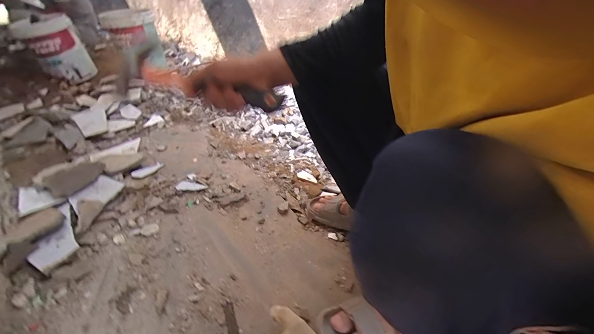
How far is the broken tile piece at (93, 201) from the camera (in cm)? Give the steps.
Edge pixels: (120, 182), (75, 233)
Real size ≈ 19.0 cm
Size in pixels = √((120 − 75)² + (233 − 182)²) = 68 px
Focal length ≈ 250 px
Distance = focal length × real size / size in pixels = 250 × 19.0 / 68 = 69.9 cm
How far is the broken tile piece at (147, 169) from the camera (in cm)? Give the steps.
Edge pixels: (131, 176), (164, 165)
Real size ≈ 10.9 cm
Size in pixels = √((164 − 131)² + (176 − 165)²) = 35 px
Distance = focal length × real size / size in pixels = 250 × 10.9 / 35 = 77.9 cm
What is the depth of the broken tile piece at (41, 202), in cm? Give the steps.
Edge pixels: (18, 214), (66, 199)
Real size ≈ 14.1 cm
Size in pixels = √((66 − 18)² + (214 − 199)²) = 50 px
Distance = focal length × real size / size in pixels = 250 × 14.1 / 50 = 70.5 cm
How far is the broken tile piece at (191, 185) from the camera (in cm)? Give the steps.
Edge pixels: (175, 186), (208, 187)
Real size ≈ 10.0 cm
Size in pixels = √((208 − 175)² + (187 − 186)²) = 33 px
Distance = focal length × real size / size in pixels = 250 × 10.0 / 33 = 75.8 cm
